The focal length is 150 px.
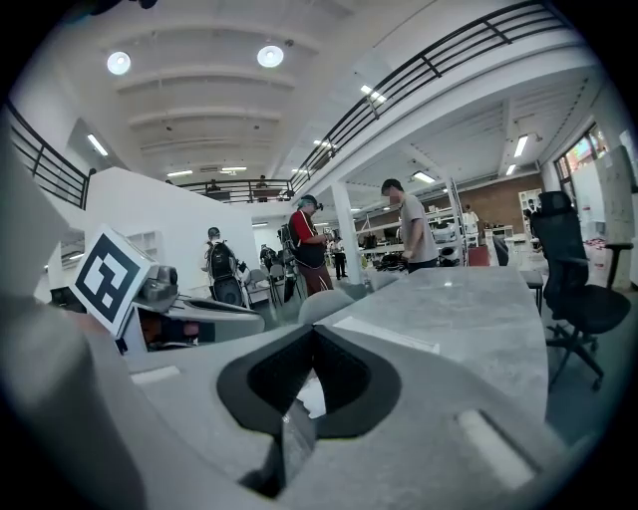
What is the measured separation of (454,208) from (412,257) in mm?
1082

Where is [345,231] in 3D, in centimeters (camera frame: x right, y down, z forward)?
(55.6, -43.0, 302.9)

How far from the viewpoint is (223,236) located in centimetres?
270.4

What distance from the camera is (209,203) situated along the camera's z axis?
2589 mm

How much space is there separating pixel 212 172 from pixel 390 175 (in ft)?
24.35

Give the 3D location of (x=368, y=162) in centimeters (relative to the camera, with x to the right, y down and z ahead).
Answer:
(91.5, -164.1, 243.9)

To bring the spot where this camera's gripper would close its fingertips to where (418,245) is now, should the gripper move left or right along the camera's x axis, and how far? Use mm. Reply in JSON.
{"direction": "right", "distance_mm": 884}

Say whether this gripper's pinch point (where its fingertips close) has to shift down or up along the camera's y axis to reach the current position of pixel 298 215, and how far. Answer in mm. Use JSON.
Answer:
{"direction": "up", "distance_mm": 402}

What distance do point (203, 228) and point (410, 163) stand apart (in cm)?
470.5

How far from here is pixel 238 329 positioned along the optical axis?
12.9 centimetres

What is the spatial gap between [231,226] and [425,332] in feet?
10.98

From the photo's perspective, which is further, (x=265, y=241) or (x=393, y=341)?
(x=265, y=241)

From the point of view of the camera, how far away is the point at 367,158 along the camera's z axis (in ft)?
7.57

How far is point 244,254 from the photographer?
9.607ft

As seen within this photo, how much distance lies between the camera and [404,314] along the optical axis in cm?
46.8

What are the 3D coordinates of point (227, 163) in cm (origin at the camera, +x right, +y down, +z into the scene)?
(-427.8, -420.8, 590.0)

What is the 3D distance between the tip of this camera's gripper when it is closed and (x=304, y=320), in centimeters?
56.5

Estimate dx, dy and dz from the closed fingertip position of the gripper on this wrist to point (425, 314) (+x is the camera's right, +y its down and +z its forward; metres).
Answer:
(0.366, 0.155, 0.317)

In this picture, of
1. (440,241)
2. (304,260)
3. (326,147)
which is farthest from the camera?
(326,147)

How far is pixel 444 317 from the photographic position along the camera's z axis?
36.9 cm

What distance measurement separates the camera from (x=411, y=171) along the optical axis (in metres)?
3.38

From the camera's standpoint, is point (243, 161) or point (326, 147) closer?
point (326, 147)

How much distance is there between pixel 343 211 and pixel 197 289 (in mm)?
3094

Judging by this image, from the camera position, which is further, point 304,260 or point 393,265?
point 393,265

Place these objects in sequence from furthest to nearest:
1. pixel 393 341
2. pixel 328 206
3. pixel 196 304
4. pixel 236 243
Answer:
pixel 328 206 > pixel 236 243 > pixel 393 341 > pixel 196 304

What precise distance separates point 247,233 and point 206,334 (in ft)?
10.86

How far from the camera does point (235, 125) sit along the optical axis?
12.971ft
